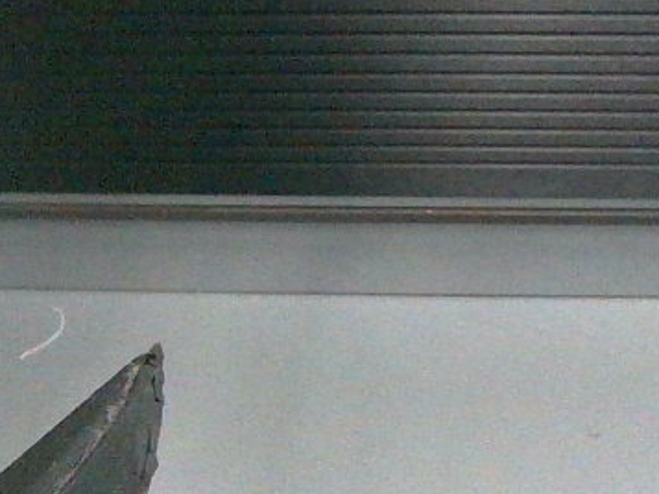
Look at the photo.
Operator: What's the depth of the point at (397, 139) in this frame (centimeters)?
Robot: 86.1 cm.
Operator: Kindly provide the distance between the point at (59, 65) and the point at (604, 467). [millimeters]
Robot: 753 mm.
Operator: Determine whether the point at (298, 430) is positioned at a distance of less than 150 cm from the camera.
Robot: Yes.
